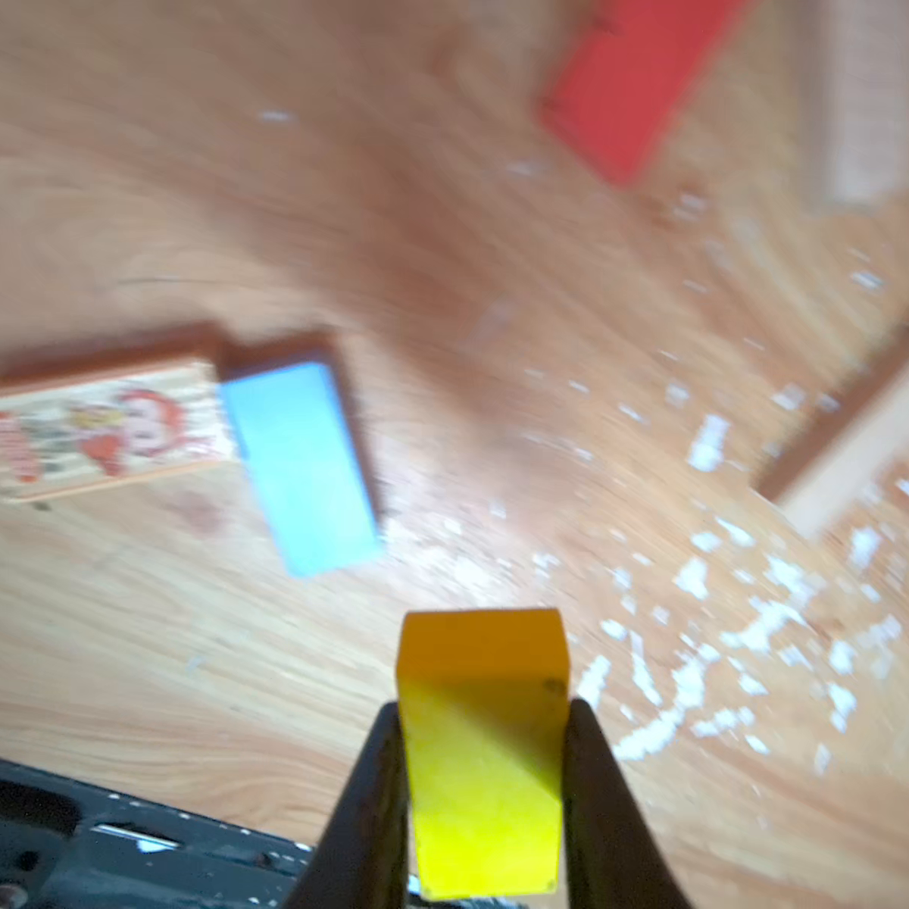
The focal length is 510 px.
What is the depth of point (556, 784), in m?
0.09
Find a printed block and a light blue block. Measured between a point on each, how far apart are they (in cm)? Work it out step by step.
Printed block: at (101, 429), depth ≈ 13.4 cm
Light blue block: at (301, 463), depth ≈ 14.7 cm
Gap in the image plane ≈ 4.9 cm
Depth gap = 14.7 − 13.4 = 1.3 cm
Total distance = √(gap in the image plane² + depth gap²) = √(4.9² + 1.3²) = 5.1 cm
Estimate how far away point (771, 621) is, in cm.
22.8
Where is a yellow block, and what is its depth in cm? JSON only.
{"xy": [483, 785], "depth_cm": 9.0}
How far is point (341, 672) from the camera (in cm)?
19.2
